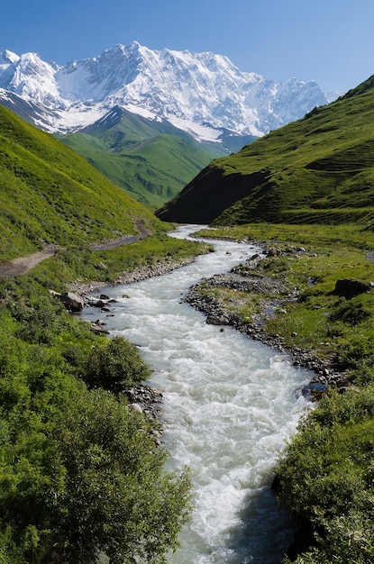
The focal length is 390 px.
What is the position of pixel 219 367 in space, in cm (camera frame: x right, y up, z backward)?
(275, -723, -3309)

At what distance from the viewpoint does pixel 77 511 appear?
44.9 feet

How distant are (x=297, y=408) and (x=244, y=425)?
417 centimetres

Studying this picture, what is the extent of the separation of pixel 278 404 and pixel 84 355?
14221mm

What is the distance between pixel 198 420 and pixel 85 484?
12.1 m

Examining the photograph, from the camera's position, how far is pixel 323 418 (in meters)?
20.6

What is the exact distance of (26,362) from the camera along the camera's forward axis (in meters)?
22.8

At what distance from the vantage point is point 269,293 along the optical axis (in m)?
54.8

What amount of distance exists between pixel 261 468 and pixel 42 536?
38.1 feet

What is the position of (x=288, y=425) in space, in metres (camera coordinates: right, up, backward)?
(6.38, -9.00, -24.41)

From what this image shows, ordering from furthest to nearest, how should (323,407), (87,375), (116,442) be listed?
(87,375), (323,407), (116,442)

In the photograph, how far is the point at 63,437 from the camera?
1555 cm

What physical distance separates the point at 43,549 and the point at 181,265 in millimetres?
67730

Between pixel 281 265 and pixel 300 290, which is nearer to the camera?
pixel 300 290

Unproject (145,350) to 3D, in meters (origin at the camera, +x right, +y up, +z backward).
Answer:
(-3.82, -6.35, -35.88)

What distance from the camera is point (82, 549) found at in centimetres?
1383

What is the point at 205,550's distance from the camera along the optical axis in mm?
16141

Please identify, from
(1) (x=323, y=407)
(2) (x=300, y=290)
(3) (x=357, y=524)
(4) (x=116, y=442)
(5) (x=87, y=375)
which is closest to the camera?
(3) (x=357, y=524)

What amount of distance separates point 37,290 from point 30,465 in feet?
99.2

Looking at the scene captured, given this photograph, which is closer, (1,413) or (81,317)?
(1,413)

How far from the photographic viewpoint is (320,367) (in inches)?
1254

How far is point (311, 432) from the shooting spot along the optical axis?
18.8 meters

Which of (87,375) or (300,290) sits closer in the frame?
(87,375)
